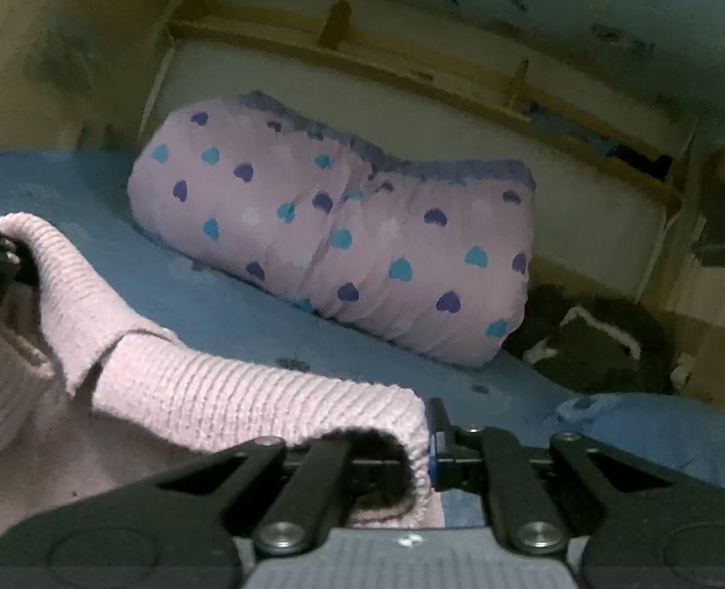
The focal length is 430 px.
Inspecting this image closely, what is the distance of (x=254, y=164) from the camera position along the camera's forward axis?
82.2 centimetres

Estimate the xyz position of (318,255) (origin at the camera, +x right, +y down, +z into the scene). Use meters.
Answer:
(-0.080, -0.071, 0.795)

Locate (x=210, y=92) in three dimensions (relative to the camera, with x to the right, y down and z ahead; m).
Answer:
(-0.560, -0.718, 1.397)

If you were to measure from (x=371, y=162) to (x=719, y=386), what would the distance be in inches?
37.14

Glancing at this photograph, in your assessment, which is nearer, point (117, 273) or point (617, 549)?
point (617, 549)

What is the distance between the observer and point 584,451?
0.255 ft

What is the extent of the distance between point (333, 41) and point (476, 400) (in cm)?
116.7

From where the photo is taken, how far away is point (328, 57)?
3.940 feet

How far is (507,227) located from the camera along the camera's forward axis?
79.4 cm

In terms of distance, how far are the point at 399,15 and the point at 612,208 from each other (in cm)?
94.2

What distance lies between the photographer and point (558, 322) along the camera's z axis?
108.7 cm

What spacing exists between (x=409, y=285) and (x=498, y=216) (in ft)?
0.735

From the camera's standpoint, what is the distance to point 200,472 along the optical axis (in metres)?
0.078

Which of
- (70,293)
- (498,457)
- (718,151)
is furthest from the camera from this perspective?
(718,151)

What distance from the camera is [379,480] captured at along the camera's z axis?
0.094 metres

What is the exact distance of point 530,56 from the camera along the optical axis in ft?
3.826

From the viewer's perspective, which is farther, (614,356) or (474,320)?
(614,356)

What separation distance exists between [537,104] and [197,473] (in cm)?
136.3

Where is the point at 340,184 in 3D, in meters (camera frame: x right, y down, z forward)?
(-0.045, -0.214, 0.836)

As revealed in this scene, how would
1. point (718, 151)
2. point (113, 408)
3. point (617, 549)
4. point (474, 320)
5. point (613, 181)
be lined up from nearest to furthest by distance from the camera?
point (617, 549) → point (113, 408) → point (474, 320) → point (718, 151) → point (613, 181)

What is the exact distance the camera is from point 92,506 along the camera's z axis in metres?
0.057

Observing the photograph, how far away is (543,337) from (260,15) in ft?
4.590

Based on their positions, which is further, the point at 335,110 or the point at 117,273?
the point at 335,110
